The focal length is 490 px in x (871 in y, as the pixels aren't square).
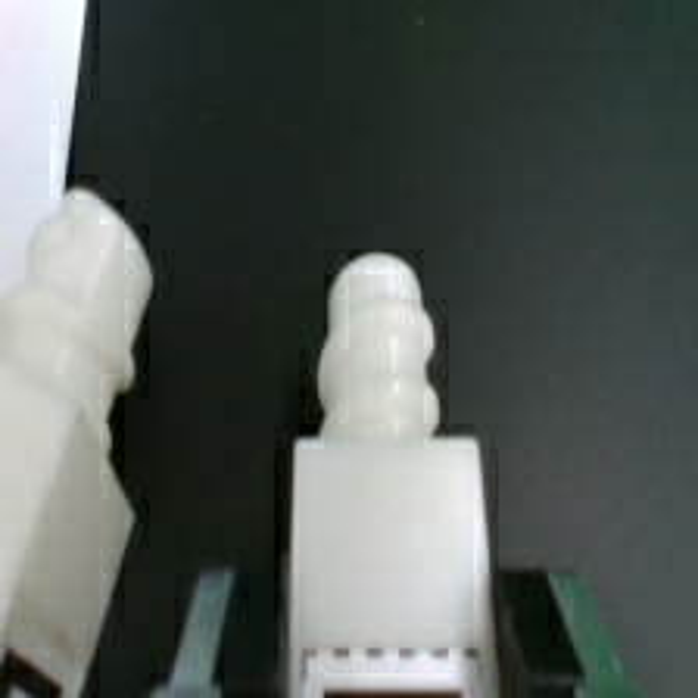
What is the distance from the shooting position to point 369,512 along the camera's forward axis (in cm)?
7.5

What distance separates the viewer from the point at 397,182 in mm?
139

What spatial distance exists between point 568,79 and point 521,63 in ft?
0.049

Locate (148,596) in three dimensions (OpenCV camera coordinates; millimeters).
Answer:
(-42, 29, 101)

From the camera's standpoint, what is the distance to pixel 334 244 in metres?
0.131

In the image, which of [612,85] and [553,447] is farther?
[612,85]

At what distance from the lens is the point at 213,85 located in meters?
0.145

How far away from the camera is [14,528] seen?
0.072 metres

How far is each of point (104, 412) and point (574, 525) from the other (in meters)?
0.100

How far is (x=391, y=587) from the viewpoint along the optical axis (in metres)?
0.074

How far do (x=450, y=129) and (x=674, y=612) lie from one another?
0.090 metres

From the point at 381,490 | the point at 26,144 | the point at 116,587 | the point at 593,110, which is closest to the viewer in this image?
the point at 381,490

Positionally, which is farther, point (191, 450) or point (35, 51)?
point (35, 51)

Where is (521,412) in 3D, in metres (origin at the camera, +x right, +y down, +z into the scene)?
(0.041, 0.010, 0.121)

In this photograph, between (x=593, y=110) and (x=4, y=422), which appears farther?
(x=593, y=110)

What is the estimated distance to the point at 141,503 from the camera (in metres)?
0.107

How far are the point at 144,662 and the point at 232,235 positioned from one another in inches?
2.41

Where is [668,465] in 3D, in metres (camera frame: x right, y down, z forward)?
(0.076, 0.017, 0.119)

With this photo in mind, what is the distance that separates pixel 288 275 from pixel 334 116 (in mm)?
35

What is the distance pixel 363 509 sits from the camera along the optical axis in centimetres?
7.5

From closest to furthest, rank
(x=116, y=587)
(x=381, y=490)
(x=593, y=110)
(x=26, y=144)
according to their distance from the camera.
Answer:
(x=381, y=490) < (x=116, y=587) < (x=26, y=144) < (x=593, y=110)

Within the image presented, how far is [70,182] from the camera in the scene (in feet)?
0.426

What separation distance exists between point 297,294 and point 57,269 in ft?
0.174
